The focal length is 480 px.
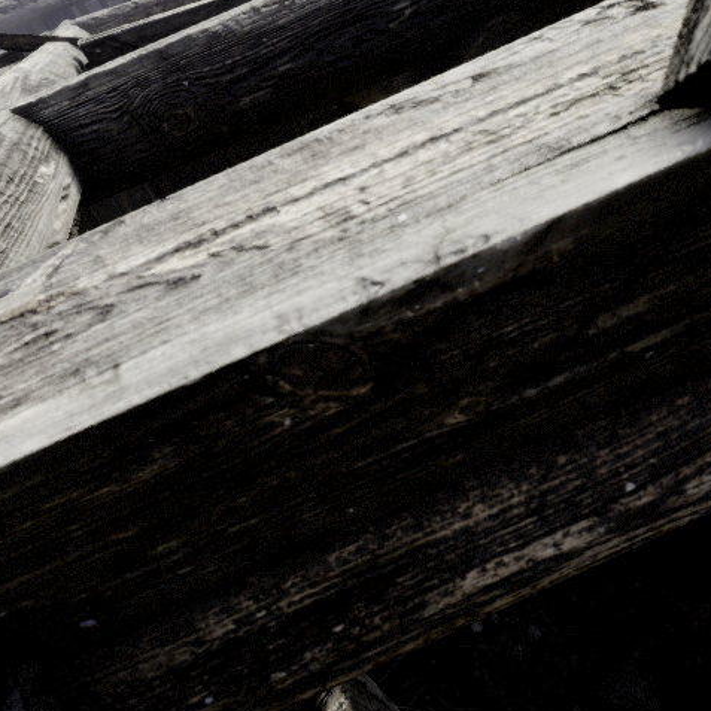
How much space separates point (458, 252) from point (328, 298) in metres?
0.12

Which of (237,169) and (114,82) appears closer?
(237,169)

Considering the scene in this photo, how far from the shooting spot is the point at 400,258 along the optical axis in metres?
0.45

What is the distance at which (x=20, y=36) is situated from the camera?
11.7 ft

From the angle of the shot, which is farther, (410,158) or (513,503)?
(513,503)

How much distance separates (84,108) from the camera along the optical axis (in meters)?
1.61

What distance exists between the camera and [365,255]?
0.47 m

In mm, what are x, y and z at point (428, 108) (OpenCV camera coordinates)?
(107, -368, 690)

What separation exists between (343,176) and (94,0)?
1978 inches

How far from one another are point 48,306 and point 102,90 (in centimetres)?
144

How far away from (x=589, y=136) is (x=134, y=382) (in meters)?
0.52

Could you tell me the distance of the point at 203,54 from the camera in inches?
64.3

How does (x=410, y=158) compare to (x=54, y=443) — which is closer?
(x=54, y=443)

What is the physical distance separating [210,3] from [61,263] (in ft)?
11.7

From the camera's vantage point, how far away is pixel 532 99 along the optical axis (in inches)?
23.7

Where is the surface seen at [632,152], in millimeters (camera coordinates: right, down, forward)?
(267, -198, 465)

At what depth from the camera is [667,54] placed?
1.89 ft

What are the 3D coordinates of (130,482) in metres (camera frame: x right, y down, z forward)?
(-0.22, 0.12, 0.46)

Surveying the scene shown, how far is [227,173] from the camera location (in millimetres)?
756

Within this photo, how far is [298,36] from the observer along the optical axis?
5.47 ft

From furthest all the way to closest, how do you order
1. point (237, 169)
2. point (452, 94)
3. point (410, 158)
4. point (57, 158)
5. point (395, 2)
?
point (395, 2)
point (57, 158)
point (237, 169)
point (452, 94)
point (410, 158)

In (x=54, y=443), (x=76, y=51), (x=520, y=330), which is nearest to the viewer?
(x=54, y=443)

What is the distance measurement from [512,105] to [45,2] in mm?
26856
